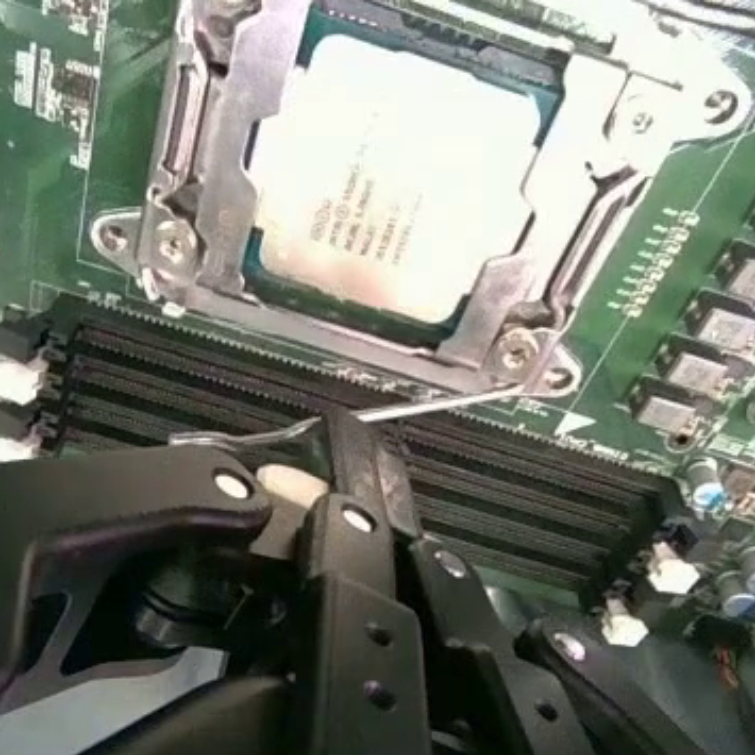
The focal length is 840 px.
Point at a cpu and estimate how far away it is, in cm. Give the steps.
Location: (407, 179)
Opposite edges: (267, 136), (507, 224)
Size in pixels = √((507 − 267)² + (224 − 136)²) = 256 px
Real size ≈ 4.5 cm
Depth = focal length × real size ÷ size in pixels = 840 × 4.5 ÷ 256 = 14.8 cm
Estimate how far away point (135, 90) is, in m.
0.15
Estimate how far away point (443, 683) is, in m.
0.10
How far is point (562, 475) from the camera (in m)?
0.19
